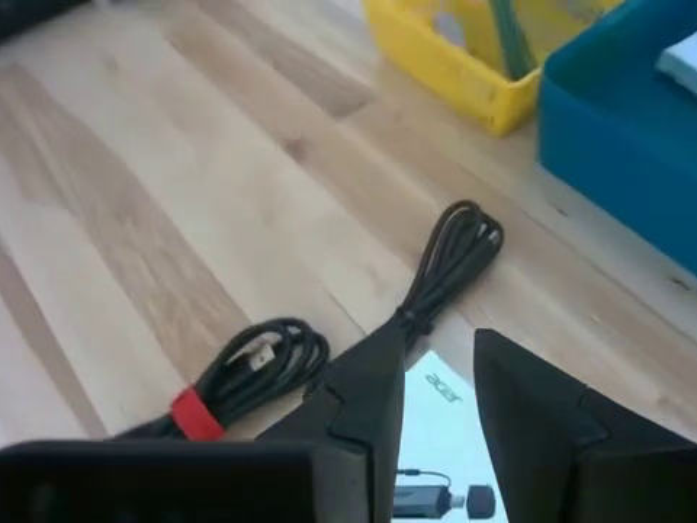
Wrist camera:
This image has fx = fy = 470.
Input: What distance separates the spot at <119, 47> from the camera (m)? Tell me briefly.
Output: Depth: 0.420 meters.
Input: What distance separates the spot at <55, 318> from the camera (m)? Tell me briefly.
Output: Depth: 0.295 meters.
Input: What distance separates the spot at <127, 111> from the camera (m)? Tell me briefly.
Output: Depth: 0.377 meters.
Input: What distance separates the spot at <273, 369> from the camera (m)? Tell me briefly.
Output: Depth: 0.238 meters.
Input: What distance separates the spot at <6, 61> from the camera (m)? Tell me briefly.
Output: Depth: 0.430 meters.
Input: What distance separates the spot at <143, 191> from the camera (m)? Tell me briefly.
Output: Depth: 0.335 meters.
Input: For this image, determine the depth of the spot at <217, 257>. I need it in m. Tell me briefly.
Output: Maybe 0.298 meters.
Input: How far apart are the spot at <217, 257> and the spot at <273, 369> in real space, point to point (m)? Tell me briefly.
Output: Looks like 0.093 meters.
